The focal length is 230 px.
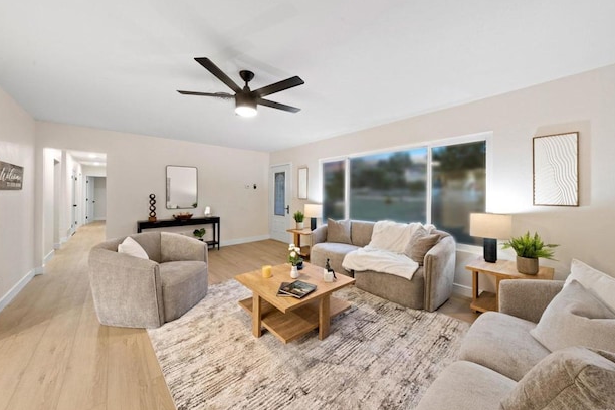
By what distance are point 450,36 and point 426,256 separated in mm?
2057

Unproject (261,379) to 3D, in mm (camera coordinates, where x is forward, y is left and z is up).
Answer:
(1653, 324, -1238)

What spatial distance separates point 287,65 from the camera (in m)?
2.08

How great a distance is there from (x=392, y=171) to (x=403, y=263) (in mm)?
1782

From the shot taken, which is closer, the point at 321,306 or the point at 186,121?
the point at 321,306

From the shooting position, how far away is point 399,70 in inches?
85.2

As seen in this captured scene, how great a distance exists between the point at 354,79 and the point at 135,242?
2.95m

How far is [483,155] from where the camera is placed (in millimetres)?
2931

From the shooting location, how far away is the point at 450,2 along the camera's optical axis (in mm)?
1391

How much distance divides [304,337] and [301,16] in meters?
2.55

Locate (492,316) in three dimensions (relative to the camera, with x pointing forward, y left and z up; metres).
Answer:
(1.62, -1.30, -0.78)

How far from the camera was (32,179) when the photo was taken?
3.46 m

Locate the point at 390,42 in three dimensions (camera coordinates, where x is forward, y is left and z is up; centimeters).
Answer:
(176, -65, 127)

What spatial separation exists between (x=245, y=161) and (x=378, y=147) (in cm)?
354

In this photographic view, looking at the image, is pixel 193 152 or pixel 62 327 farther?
pixel 193 152

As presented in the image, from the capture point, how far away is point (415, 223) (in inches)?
132

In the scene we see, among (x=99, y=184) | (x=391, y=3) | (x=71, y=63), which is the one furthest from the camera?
(x=99, y=184)

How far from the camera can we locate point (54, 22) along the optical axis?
5.14 feet

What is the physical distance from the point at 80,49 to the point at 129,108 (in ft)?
4.57

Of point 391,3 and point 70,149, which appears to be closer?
point 391,3

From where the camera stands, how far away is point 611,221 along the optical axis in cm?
209

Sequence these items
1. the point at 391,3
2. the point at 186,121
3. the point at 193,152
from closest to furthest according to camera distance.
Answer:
the point at 391,3 → the point at 186,121 → the point at 193,152

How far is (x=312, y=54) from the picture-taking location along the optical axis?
6.33ft
